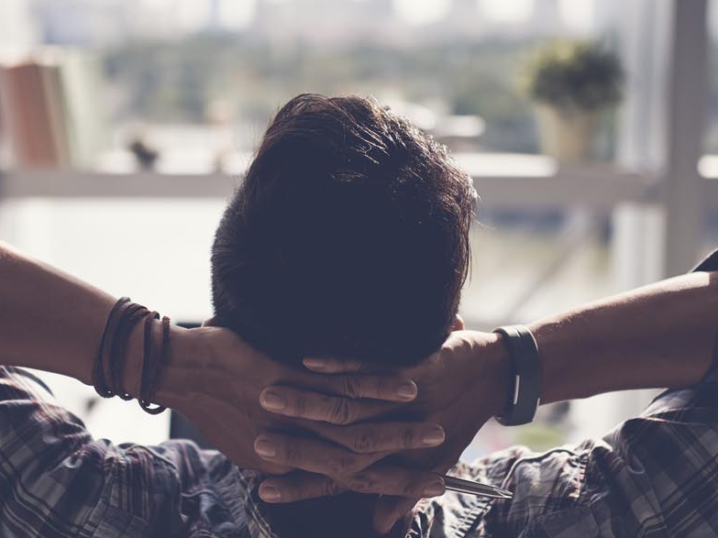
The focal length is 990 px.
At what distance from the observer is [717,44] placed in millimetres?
2251

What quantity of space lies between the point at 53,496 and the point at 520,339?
462 mm

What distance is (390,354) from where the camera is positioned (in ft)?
2.90

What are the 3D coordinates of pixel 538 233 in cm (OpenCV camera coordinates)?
(42, -8, 234)

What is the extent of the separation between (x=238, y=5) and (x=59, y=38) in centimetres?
43

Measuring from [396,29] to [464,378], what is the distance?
1503mm

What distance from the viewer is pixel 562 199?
2156 millimetres

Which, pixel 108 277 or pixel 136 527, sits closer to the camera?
pixel 136 527

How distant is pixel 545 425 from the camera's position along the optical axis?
198 cm

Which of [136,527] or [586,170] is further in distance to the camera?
[586,170]

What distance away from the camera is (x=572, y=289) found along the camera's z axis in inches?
93.4

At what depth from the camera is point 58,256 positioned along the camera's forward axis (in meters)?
2.37

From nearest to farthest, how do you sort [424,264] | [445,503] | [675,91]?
[424,264]
[445,503]
[675,91]

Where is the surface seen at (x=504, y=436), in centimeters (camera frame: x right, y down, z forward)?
(25, 29, 175)

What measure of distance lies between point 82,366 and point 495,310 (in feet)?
5.08

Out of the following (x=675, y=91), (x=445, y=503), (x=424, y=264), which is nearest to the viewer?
(x=424, y=264)

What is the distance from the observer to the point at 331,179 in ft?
2.71

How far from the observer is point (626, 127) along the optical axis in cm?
230

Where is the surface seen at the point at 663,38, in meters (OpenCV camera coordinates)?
(0.64, -0.49, 2.13)

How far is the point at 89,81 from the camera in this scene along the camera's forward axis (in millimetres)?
2155

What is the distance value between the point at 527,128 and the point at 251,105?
65 centimetres
